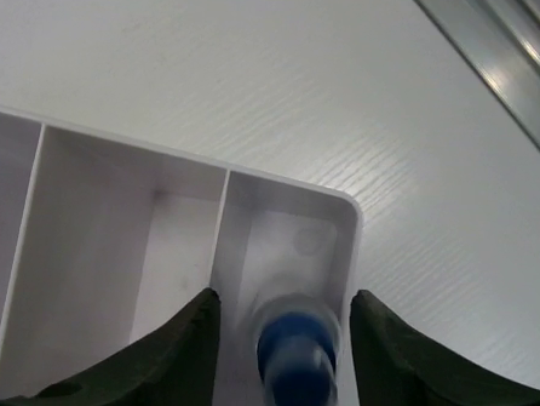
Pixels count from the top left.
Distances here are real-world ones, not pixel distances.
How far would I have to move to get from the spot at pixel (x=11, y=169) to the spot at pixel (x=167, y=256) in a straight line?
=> roughly 90 mm
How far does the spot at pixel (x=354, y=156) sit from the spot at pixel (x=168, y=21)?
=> roughly 122 mm
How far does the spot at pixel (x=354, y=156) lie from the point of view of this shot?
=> roughly 244 mm
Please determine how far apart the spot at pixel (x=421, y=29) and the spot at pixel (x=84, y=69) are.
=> roughly 179 mm
